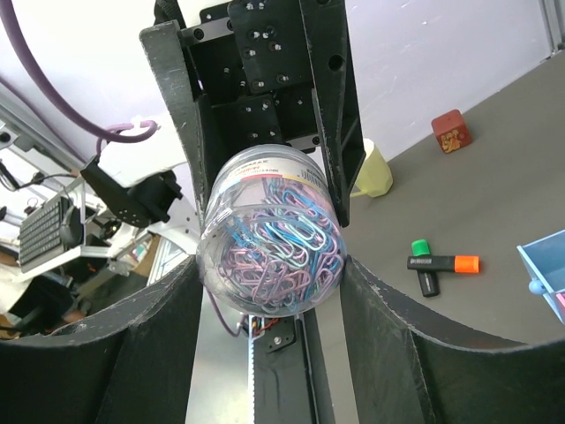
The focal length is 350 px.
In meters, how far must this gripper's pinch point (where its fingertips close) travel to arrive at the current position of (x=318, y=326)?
0.54

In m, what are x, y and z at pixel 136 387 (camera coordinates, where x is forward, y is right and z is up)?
(0.072, -0.031, -0.036)

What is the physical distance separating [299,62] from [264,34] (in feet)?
0.08

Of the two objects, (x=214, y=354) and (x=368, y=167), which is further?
(x=214, y=354)

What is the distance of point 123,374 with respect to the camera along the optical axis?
0.07m

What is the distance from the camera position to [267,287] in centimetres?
12.7

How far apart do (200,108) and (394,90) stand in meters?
0.71

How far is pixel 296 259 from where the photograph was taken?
12.4cm

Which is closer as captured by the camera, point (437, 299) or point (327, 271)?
point (327, 271)

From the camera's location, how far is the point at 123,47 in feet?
2.23

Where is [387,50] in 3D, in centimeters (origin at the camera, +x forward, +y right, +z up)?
(73.0, 22.5, 34.9)

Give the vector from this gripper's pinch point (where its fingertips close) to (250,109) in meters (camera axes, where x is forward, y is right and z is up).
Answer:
(0.067, -0.016, 0.086)

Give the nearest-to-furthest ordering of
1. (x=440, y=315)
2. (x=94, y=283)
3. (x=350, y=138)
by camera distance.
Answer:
(x=440, y=315) < (x=350, y=138) < (x=94, y=283)

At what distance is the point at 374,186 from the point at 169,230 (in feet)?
1.39

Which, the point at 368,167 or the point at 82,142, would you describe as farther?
the point at 82,142

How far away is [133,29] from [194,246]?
1.452 ft

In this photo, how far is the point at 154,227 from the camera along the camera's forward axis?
53.6 cm

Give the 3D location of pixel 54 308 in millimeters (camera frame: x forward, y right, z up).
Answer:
(3168, -2112, -868)

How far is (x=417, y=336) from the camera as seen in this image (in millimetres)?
67

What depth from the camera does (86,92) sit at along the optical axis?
0.73 metres

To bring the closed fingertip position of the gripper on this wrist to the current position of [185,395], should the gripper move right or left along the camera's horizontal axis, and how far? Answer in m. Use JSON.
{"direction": "left", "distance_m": 0.027}

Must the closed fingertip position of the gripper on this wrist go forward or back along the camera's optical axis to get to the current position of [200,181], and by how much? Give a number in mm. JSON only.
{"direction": "forward", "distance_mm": 26}

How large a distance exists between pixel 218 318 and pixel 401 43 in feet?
2.46

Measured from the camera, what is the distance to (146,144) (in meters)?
0.40

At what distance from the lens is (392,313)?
8.5 centimetres

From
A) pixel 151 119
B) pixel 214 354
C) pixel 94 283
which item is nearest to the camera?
pixel 151 119

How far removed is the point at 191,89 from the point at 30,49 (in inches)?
28.10
